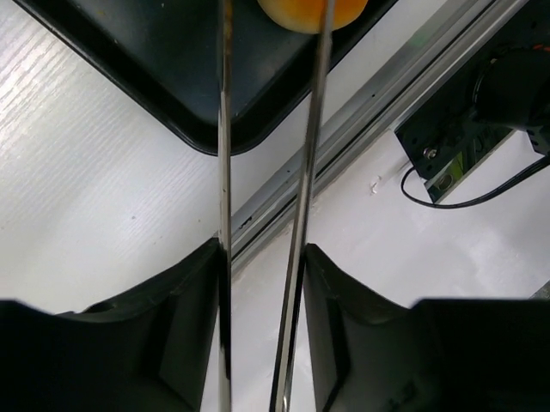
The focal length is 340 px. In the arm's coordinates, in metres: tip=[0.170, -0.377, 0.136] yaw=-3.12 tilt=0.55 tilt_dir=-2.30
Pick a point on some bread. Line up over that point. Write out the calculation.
Bread: pixel (301, 16)
Where the gripper would land: (204, 160)
Gap right in the picture ≈ 0.057 m
Gap up in the picture ≈ 0.093 m
Picture right, in the arm's axes = (cos(yaw), sin(yaw)) = (cos(-3.12), sin(-3.12)) = (-1.000, -0.022)
Picture up, in the arm's axes = (-sin(yaw), cos(yaw)) = (0.022, -1.000)
Move = gap right × picture right + gap up × picture up = 0.057 × (-1.000, -0.022) + 0.093 × (0.022, -1.000) = (-0.055, -0.094) m
New position = tip + move = (0.170, -0.377) + (-0.055, -0.094) = (0.115, -0.471) m
Length of the move = √((-0.055)² + (-0.094)²) = 0.109 m
Lined up already (within 0.02 m)? 0.109 ≥ 0.02, so no
